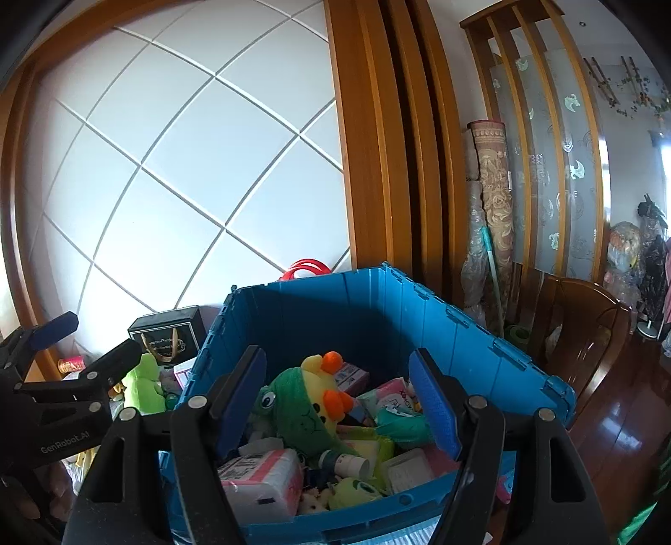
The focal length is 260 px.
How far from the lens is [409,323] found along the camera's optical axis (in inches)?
20.63

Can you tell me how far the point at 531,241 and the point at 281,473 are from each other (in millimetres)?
1408

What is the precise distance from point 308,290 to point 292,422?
408 millimetres

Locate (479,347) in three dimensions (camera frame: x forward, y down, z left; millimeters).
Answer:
(307, 87, -199)

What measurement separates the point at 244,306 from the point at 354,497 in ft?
1.696

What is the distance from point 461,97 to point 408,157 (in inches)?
25.36

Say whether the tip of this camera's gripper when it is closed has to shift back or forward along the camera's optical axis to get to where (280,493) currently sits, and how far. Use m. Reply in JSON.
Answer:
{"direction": "forward", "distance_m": 0.024}

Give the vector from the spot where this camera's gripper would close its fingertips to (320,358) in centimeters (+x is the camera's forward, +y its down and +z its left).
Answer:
(26.4, 8.1, 2.4)

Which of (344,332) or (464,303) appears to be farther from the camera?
(464,303)

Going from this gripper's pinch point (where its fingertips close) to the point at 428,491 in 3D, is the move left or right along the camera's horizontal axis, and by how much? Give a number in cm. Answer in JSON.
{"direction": "right", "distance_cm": 6.7}

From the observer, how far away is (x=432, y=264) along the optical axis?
3.109 ft

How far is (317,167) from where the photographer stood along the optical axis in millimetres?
862

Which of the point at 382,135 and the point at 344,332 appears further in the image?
the point at 382,135

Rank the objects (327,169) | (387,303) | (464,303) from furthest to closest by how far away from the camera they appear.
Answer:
(464,303) → (327,169) → (387,303)

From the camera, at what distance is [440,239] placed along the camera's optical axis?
926 millimetres

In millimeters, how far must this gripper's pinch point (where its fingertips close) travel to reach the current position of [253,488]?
147

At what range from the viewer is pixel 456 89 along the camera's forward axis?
3.046 ft

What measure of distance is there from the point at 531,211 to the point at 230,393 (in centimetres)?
141.6

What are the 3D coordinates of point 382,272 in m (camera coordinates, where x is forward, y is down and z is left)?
(0.658, -0.030, -0.121)

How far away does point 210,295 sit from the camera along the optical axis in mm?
875

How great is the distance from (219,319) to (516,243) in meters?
1.374

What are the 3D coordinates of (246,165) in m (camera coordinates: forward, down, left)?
(0.789, -0.408, 0.307)

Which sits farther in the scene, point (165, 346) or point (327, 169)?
point (327, 169)

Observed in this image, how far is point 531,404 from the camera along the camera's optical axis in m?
0.202

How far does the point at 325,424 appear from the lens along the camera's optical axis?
0.293 m

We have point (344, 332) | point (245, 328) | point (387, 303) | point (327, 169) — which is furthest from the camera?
point (327, 169)

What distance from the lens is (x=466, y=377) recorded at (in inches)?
13.14
